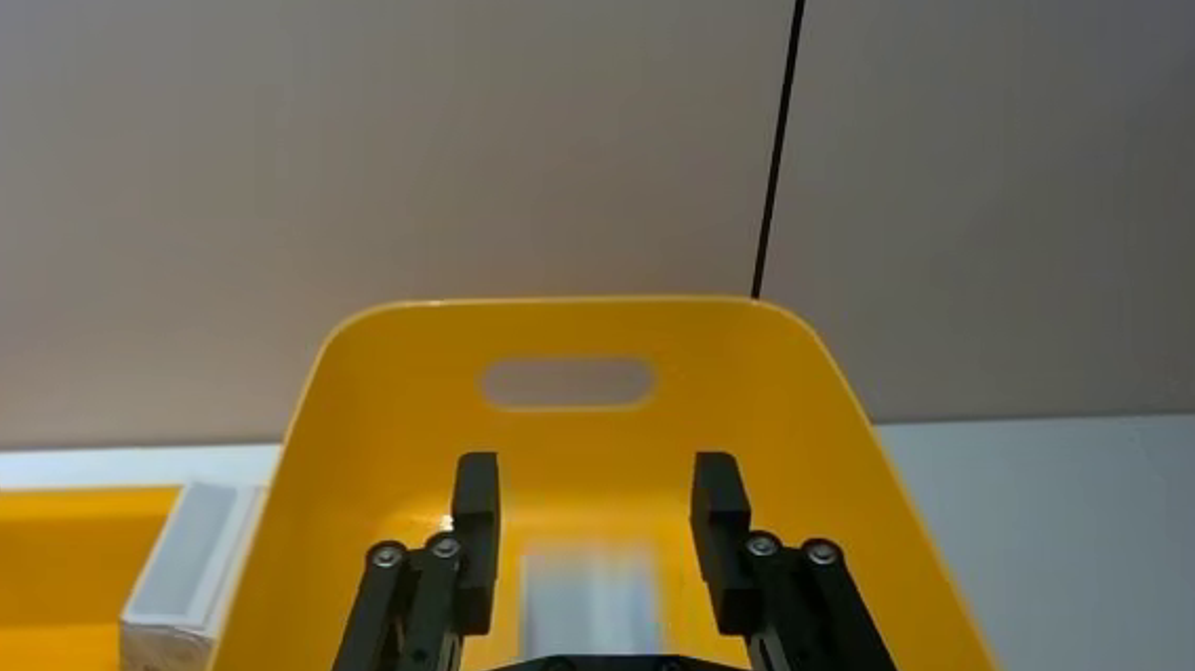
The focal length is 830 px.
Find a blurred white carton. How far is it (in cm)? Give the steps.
Pixel: (588, 596)
Endpoints: (520, 603), (659, 603)
Size in pixels = 659 - 520 = 139 px
Physical size ≈ 6.3 cm
Distance = focal length · physical size / size in pixels = 830 · 6.3 / 139 = 37.6 cm
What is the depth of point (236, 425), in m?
0.451
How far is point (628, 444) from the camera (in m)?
0.394
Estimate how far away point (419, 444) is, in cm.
38.8
